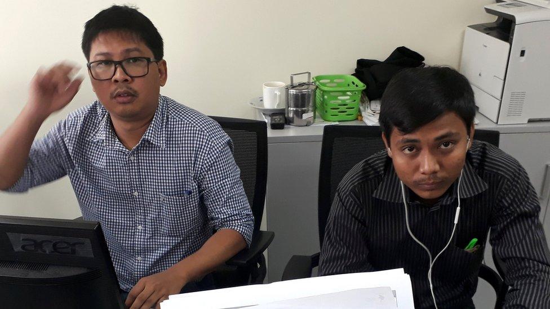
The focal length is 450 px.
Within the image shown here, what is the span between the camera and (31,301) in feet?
2.34

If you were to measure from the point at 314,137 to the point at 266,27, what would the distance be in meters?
0.64

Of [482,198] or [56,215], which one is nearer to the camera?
[482,198]

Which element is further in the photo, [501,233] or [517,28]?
[517,28]

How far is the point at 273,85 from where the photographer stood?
216 cm

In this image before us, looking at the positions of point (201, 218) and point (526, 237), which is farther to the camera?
point (201, 218)

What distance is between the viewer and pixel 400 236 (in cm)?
115

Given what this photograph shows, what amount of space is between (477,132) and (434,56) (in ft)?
3.75

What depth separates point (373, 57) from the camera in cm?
229

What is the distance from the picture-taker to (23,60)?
219 cm

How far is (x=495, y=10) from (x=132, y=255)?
1.80m

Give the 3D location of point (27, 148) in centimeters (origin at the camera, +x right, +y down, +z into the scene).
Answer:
(-70, -2, 127)

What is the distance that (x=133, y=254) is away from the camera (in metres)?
1.38

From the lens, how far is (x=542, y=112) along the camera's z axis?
1969mm

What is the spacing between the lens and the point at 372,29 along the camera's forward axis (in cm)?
224

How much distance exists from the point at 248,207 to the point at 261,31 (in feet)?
3.78

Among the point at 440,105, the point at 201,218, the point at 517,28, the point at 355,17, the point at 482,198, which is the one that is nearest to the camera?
the point at 440,105

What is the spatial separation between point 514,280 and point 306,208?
1.05 metres

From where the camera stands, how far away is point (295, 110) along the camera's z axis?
2029 millimetres

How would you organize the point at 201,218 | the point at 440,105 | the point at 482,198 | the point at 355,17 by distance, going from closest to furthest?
the point at 440,105 → the point at 482,198 → the point at 201,218 → the point at 355,17

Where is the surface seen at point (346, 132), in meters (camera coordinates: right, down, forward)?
(0.22, -0.07, 1.39)

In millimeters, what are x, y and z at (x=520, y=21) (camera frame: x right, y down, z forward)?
(987, -535, 1816)

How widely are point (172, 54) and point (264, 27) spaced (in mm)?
469
